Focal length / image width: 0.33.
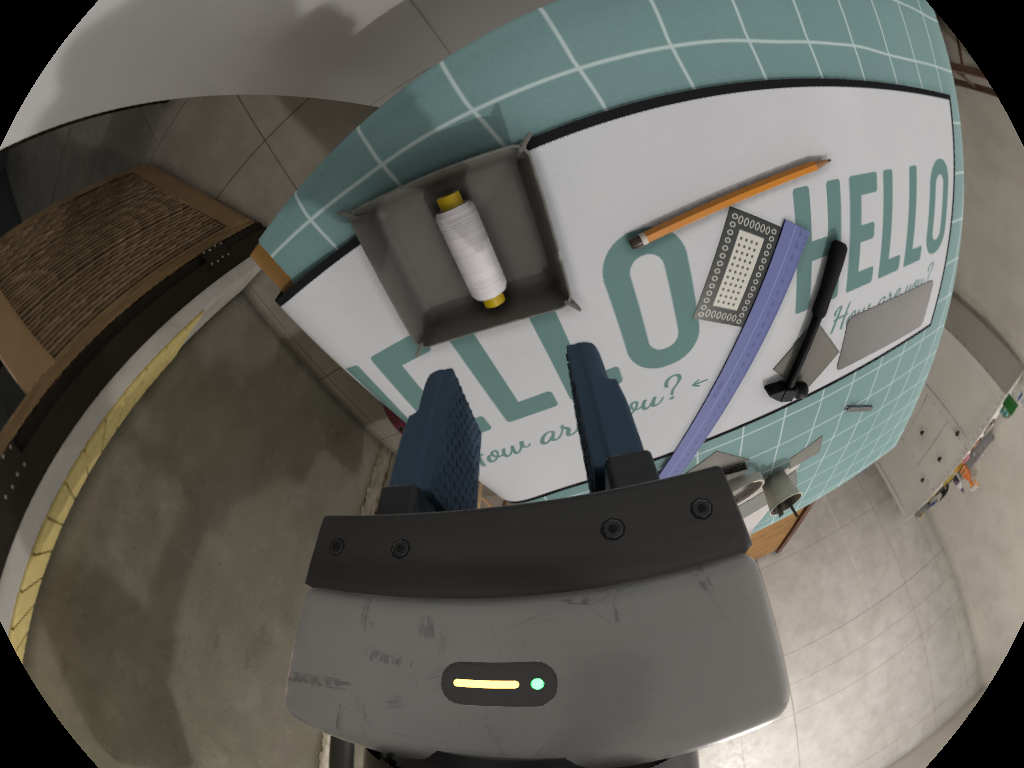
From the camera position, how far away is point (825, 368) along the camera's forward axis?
0.808 ft

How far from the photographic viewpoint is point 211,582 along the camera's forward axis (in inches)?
20.88

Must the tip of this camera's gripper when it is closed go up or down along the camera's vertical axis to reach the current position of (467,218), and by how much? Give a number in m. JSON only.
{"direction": "up", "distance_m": 0.086}

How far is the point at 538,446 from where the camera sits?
1.000 feet

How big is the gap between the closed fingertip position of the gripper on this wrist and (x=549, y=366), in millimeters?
118

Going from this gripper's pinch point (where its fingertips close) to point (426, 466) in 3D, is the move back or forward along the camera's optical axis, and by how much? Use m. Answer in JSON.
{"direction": "back", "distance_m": 0.042}

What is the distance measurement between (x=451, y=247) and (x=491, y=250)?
21 millimetres

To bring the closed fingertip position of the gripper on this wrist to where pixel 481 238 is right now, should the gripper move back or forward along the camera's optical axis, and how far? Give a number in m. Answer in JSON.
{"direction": "forward", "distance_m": 0.032}

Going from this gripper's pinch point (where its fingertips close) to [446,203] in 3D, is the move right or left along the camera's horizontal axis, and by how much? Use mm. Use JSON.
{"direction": "left", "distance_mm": 35}

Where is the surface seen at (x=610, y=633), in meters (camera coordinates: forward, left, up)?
(0.042, -0.016, -0.040)

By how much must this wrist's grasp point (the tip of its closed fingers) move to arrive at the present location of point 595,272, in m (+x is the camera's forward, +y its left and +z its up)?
(0.067, -0.049, 0.073)

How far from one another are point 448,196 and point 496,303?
66 millimetres

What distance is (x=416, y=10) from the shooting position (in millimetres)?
181

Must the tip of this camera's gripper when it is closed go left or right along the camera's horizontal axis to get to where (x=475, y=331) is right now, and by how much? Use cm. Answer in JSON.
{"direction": "left", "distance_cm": 2.4}

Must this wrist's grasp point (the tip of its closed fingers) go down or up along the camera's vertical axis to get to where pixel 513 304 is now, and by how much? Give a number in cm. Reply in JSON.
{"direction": "up", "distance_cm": 5.2}

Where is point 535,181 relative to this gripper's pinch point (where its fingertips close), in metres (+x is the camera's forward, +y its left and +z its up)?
(0.012, -0.008, 0.101)

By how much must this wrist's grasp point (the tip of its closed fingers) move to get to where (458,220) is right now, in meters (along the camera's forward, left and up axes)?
(0.022, 0.029, 0.084)

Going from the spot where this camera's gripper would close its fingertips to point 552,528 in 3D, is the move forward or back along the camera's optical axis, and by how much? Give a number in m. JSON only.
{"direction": "back", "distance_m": 0.071}

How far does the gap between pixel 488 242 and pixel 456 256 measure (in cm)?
1.8

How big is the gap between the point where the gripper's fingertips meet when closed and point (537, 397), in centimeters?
13.5
